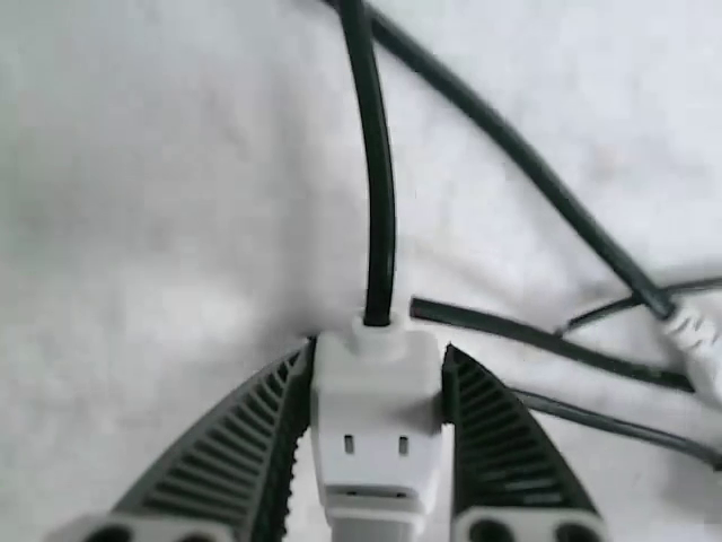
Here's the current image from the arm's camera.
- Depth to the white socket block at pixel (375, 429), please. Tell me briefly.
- I'd estimate 11.4 centimeters.
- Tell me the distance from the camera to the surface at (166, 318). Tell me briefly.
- Estimated at 16.1 centimeters.
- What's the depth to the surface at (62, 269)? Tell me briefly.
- Roughly 15.5 centimeters from the viewpoint.
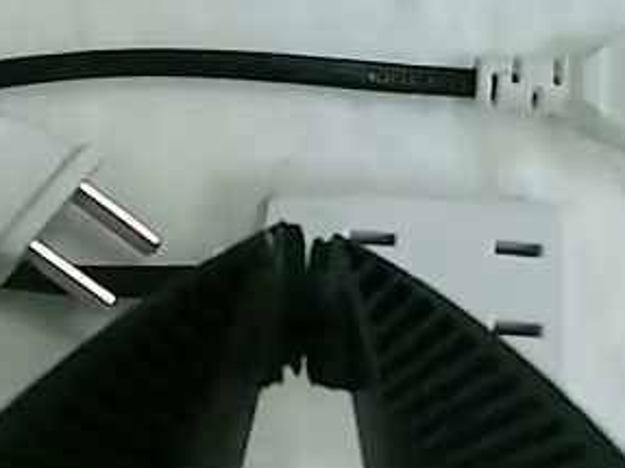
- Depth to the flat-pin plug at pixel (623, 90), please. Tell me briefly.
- I'd estimate 17.3 centimeters.
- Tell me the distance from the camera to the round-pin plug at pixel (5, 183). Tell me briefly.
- Estimated at 14.9 centimeters.
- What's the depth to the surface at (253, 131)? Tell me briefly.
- Roughly 17.2 centimeters from the viewpoint.
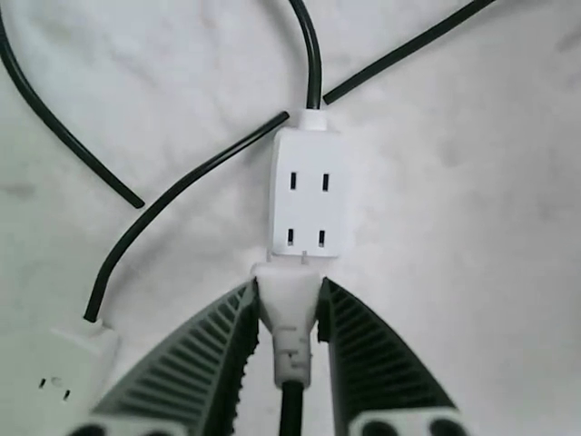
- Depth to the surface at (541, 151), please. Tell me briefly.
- I'd estimate 16.4 centimeters.
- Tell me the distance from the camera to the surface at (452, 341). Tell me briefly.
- Estimated at 20.0 centimeters.
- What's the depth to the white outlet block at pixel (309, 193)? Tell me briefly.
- Roughly 16.1 centimeters from the viewpoint.
